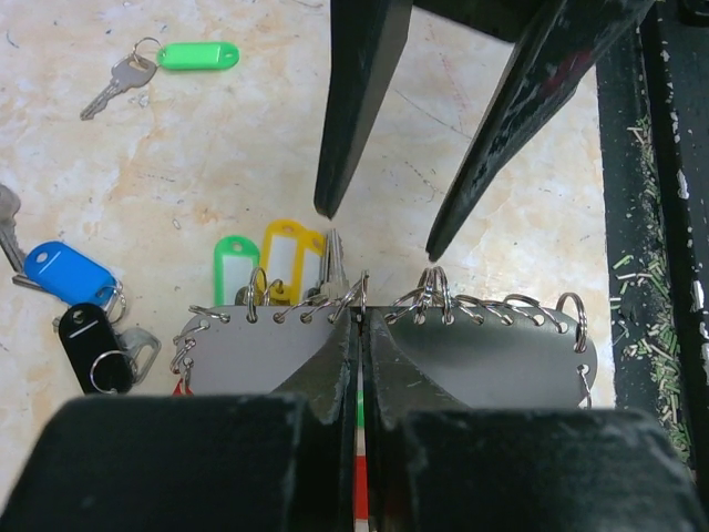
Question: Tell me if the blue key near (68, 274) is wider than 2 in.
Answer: nope

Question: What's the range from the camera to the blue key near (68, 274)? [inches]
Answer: 8.1 in

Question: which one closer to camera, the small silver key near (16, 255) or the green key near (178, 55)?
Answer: the small silver key

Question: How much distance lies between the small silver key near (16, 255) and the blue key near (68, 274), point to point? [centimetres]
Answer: 3.3 cm

